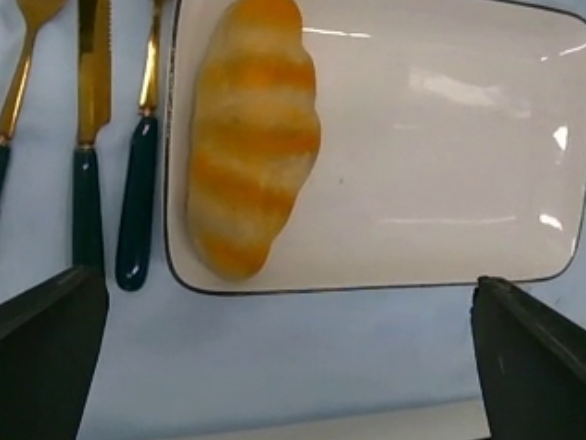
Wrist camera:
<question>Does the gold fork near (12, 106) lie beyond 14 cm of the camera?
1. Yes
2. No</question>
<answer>1.</answer>
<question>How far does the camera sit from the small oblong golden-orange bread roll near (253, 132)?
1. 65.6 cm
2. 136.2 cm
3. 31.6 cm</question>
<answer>3.</answer>
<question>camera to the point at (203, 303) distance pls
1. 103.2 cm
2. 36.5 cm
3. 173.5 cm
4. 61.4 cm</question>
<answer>2.</answer>
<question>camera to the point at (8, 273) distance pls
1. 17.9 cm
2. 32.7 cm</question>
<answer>2.</answer>
